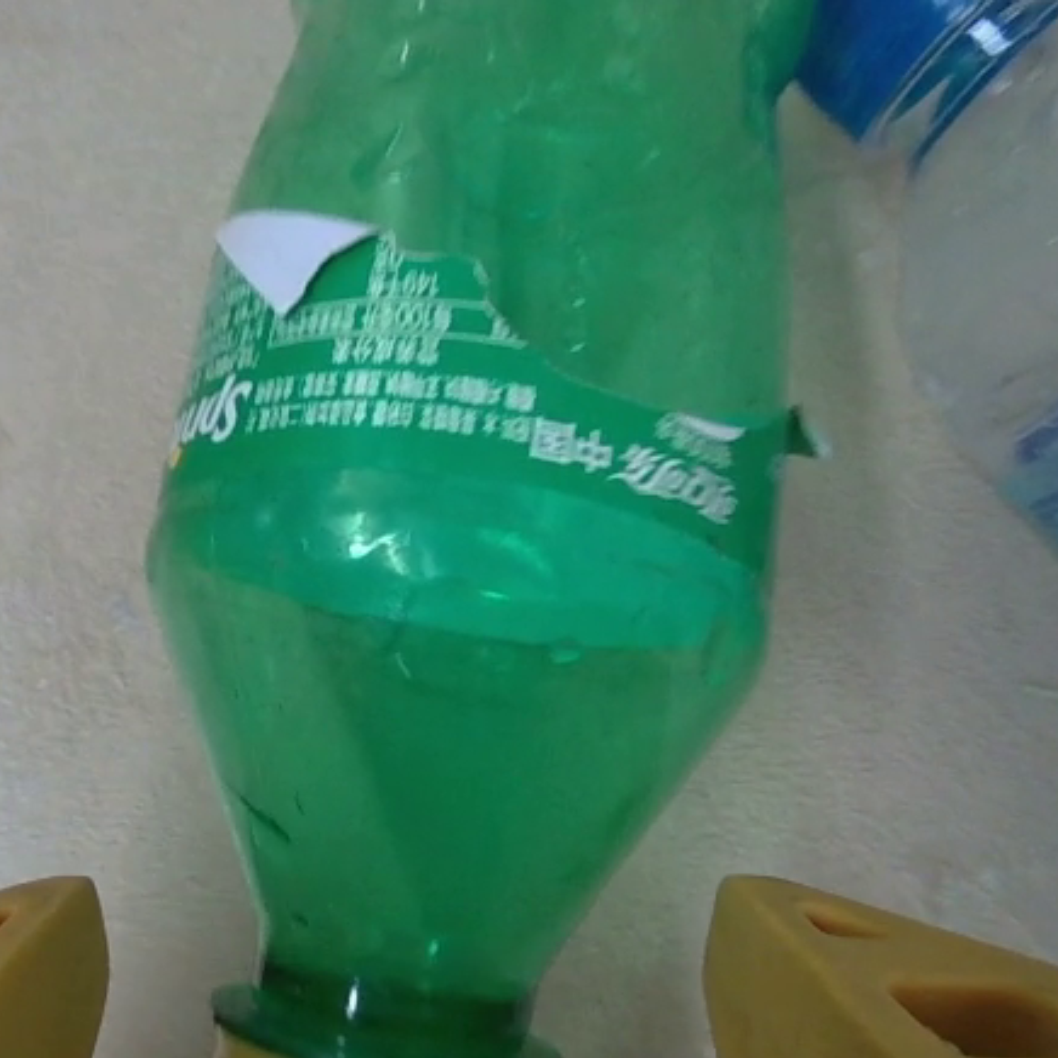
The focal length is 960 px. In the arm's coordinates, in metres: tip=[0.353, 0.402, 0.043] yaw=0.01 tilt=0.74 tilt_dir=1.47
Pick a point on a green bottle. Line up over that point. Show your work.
Green bottle: pixel (454, 610)
Where the gripper would land: (406, 921)
Gap right in the picture ≈ 0.001 m
Gap up in the picture ≈ 0.025 m
Picture right, in the arm's axes = (cos(yaw), sin(yaw)) = (cos(0.01), sin(0.01)) = (1.000, 0.010)
Picture up, in the arm's axes = (-sin(yaw), cos(yaw)) = (-0.010, 1.000)
Move = gap right * picture right + gap up * picture up = 0.001 * (1.000, 0.010) + 0.025 * (-0.010, 1.000) = (0.001, 0.025) m
Goal = tip + move = (0.353, 0.402) + (0.001, 0.025) = (0.354, 0.427) m
Length of the move = sqrt(0.001^2 + 0.025^2) = 0.025 m
Already lined up (within 0.02 m)? 0.025 >= 0.02, so no
